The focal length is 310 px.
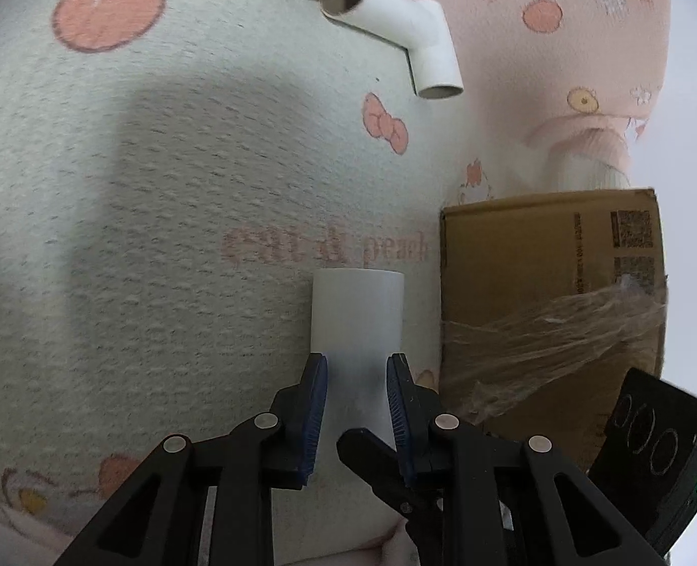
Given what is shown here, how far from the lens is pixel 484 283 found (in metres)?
0.234

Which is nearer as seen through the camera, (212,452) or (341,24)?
(212,452)

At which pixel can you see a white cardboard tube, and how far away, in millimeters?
(357,321), 127 millimeters

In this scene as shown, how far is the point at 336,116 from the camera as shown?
0.539ft

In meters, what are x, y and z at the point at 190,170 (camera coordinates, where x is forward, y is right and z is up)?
(0.105, -0.062, 0.044)

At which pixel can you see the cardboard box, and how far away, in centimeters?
(545, 291), 19.7 centimeters

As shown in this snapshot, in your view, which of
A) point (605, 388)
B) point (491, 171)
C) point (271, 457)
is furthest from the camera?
point (491, 171)

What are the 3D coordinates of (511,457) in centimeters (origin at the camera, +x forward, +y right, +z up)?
(6.5, 4.3, -4.7)

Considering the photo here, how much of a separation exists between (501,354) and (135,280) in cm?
24.2

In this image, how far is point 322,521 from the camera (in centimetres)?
15.9

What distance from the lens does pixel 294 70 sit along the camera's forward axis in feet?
0.456

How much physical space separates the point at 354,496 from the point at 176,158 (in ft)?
0.743

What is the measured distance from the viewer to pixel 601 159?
1.214 ft

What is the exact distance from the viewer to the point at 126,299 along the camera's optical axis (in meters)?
0.088

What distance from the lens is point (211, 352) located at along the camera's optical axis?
0.374 feet

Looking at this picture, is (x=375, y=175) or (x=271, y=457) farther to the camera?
(x=375, y=175)

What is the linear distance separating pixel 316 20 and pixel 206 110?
11.2cm

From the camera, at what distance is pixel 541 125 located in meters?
0.435

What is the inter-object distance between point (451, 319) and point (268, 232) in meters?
0.182
